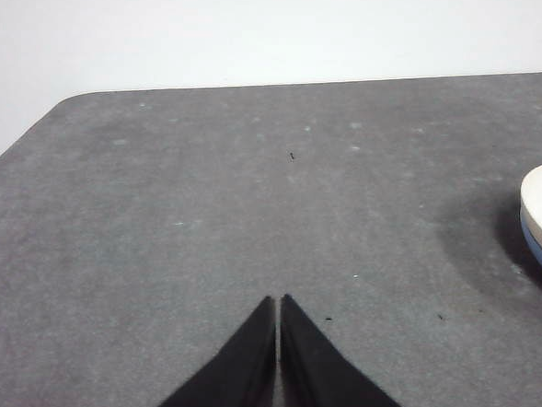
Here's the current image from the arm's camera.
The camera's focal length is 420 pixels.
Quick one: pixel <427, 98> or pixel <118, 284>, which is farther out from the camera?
pixel <427, 98>

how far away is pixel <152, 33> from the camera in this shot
0.651 metres

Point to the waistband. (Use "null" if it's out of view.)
null

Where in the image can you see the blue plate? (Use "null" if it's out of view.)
<539, 257>

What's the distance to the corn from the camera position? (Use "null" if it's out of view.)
null

